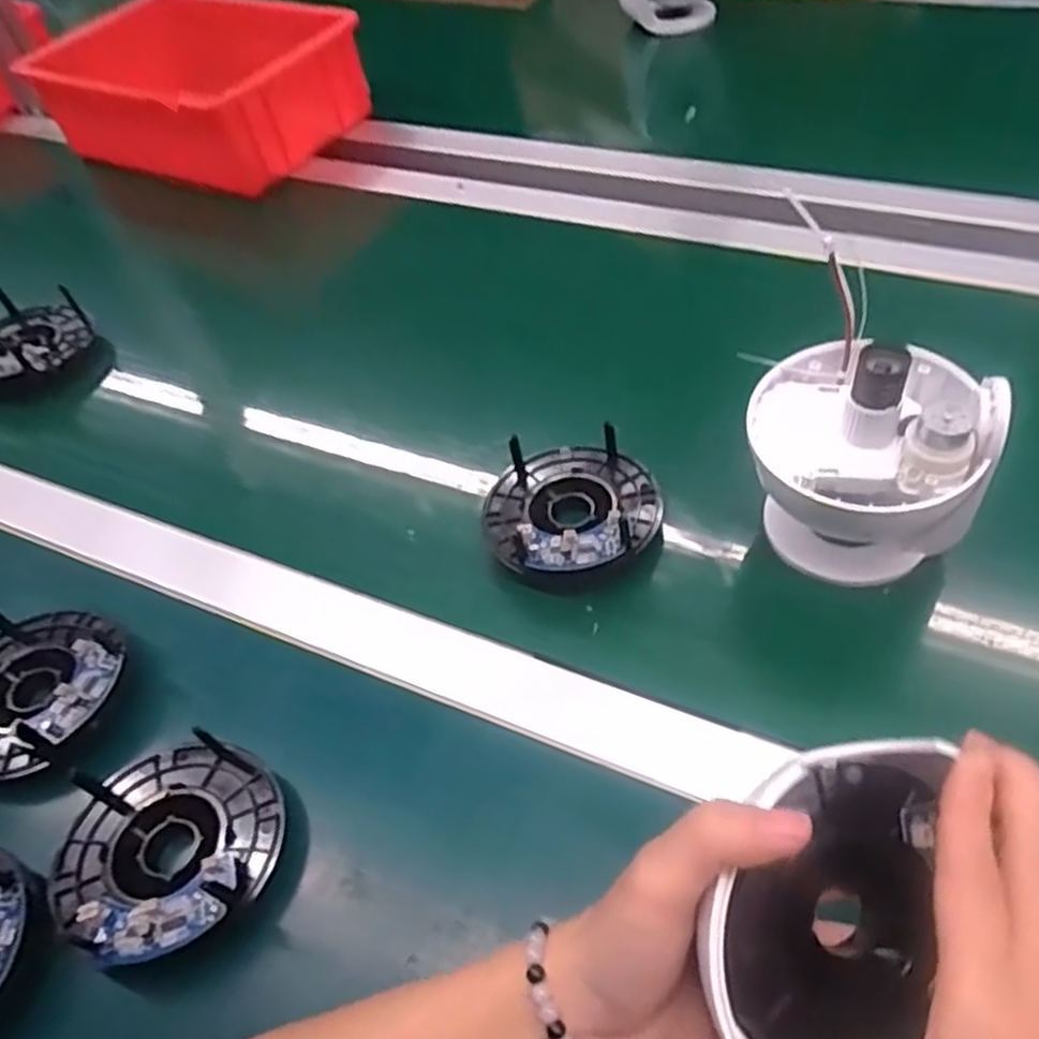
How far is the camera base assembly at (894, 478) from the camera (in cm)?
42.1
